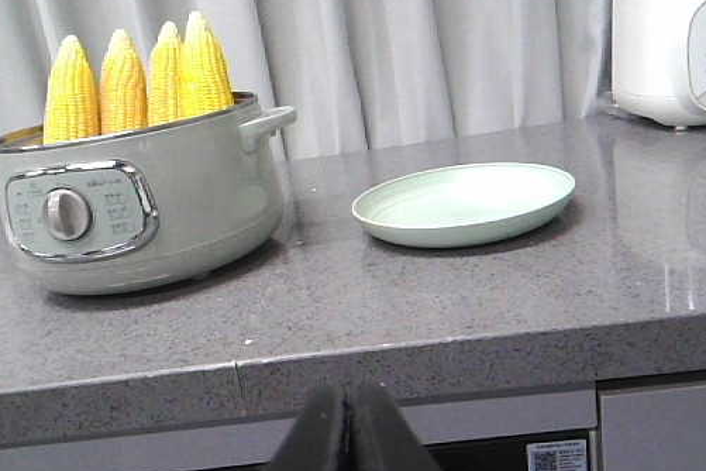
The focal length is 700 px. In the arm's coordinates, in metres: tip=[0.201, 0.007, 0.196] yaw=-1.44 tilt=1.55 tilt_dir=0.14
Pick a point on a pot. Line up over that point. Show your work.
Pot: pixel (144, 208)
Spot straight below the gripper: below the picture
Error right in the picture ≈ -0.167 m
Error up in the picture ≈ 0.409 m
Picture right, in the arm's axes = (cos(yaw), sin(yaw)) = (cos(-1.44), sin(-1.44)) = (0.130, -0.991)
Picture up, in the arm's axes = (-sin(yaw), cos(yaw)) = (0.991, 0.130)
Move = error right · picture right + error up · picture up = -0.167 · (0.130, -0.991) + 0.409 · (0.991, 0.130) = (0.384, 0.219) m
Target = tip + move = (0.201, 0.007) + (0.384, 0.219) = (0.585, 0.226) m
Length of the move = √(0.384² + 0.219²) = 0.442 m
Lined up to begin with (within 0.02 m)? 0.442 ≥ 0.02, so no
